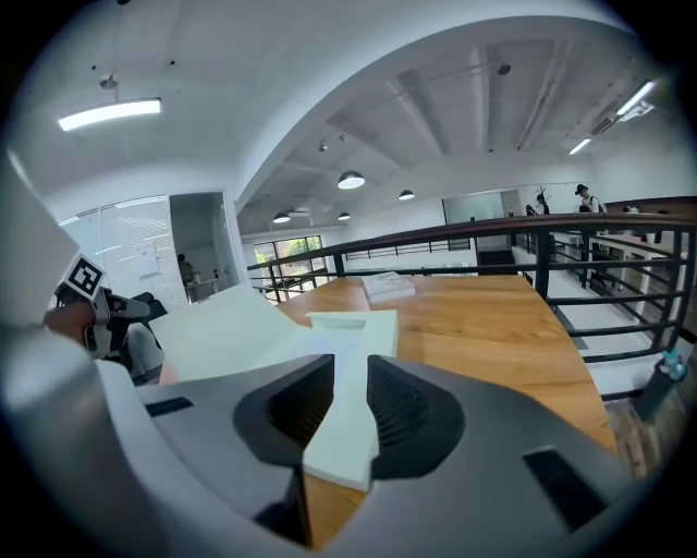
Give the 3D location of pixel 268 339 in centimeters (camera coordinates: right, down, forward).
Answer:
(-21.7, 17.3, 39.7)

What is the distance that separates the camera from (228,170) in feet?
7.121

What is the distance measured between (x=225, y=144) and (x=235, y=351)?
3.585 metres

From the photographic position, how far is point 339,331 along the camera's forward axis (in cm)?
41.0

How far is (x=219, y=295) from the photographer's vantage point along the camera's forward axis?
41.0 centimetres

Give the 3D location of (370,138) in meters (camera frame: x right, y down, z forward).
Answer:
(0.560, -3.539, 3.535)

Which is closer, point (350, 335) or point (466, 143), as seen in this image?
point (350, 335)

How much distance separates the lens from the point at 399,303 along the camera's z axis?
0.549 m

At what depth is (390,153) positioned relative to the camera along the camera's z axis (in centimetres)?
437.2

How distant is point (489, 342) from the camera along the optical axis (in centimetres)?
26.0

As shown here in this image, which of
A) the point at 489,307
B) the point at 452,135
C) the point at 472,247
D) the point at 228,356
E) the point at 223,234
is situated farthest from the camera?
the point at 472,247

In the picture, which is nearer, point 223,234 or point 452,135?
point 223,234

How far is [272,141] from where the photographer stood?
4.509 ft

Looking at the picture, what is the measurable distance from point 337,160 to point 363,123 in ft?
4.948

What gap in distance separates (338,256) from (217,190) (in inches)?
100.90

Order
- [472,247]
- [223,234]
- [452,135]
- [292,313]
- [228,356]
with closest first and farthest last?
[228,356] → [292,313] → [223,234] → [452,135] → [472,247]

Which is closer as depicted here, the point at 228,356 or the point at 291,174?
the point at 228,356

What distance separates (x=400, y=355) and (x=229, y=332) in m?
0.411

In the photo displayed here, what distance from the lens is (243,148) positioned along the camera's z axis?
1.910m

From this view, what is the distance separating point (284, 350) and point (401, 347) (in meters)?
0.277

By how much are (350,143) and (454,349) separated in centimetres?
476.0

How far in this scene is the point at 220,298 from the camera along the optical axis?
16.03 inches

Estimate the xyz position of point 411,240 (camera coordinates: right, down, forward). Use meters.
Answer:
(0.357, -0.200, 0.904)
